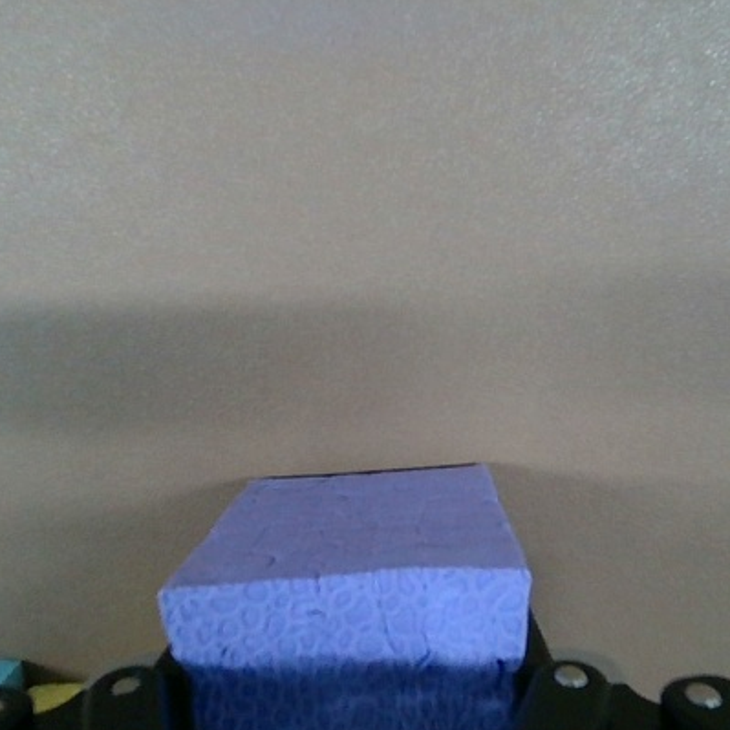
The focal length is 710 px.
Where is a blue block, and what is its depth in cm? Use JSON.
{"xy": [346, 613], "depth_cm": 11.7}
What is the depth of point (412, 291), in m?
0.172
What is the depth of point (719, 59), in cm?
16.1
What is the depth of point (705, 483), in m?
0.179
